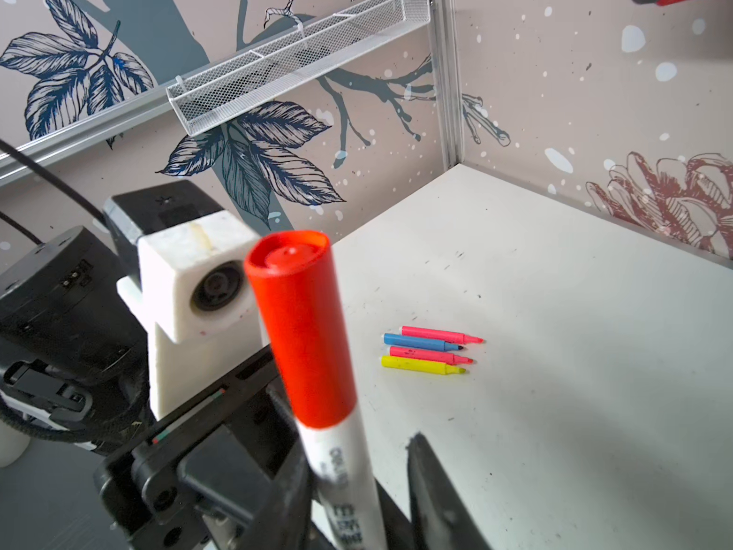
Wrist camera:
Query: Which is further off, the spot at (x=570, y=350) or the spot at (x=128, y=179)?
Result: spot at (x=128, y=179)
Query: What is the distance between the camera and the spot at (x=265, y=65), in centimeters? Digits only.
Result: 51.0
Query: What's farther from the viewpoint: the spot at (x=570, y=64) or the spot at (x=515, y=83)?
Result: spot at (x=515, y=83)
Query: The spot at (x=570, y=64) is how far from the spot at (x=665, y=450), in centimeters? Digits only.
Result: 52.6
